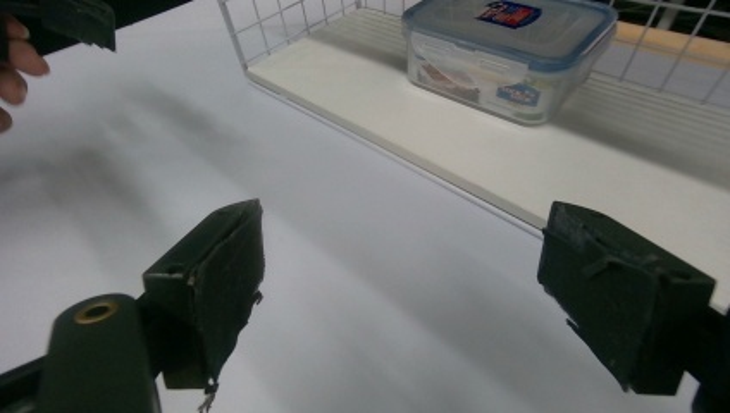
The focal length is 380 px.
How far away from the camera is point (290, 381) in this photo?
16.9cm

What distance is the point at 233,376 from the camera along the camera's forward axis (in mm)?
173

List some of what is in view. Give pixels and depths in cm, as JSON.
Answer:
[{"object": "box", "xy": [508, 55], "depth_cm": 22.2}]

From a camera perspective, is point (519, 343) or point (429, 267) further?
point (429, 267)

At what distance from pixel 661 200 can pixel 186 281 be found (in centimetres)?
23.7

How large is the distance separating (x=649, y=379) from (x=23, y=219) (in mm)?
338

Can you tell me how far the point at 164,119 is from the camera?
0.318 m

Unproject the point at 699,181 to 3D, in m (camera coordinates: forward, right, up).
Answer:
(0.207, 0.187, 0.014)

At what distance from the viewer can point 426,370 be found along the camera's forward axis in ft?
0.550

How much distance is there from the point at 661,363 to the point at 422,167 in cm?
18.7

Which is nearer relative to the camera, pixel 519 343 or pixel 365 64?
pixel 519 343

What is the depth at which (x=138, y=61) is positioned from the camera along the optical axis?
0.395 m

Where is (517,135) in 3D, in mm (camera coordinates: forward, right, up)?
(247, 101, 47)

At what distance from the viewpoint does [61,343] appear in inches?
2.13

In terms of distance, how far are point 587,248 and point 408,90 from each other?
23.6 cm

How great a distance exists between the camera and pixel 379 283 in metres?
0.199

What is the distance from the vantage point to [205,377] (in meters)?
0.068

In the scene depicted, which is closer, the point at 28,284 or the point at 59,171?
the point at 28,284
